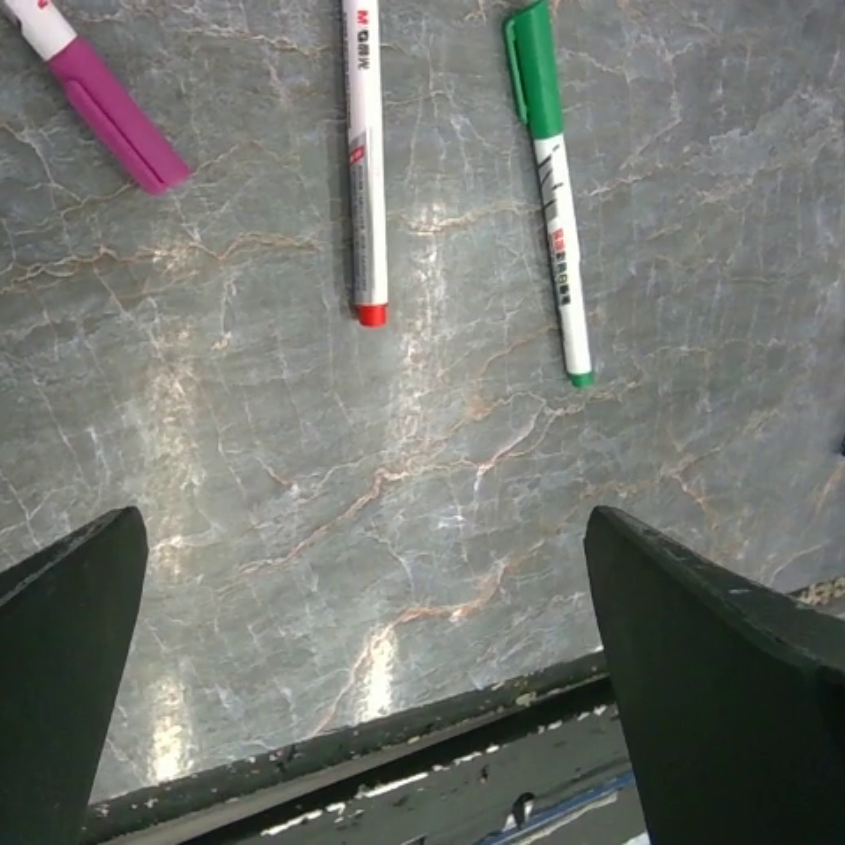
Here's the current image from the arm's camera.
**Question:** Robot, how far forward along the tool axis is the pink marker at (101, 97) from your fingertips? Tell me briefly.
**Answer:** Approximately 3.8 inches.

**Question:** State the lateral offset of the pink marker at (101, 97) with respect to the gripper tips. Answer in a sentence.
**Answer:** It comes to 2.5 inches left.

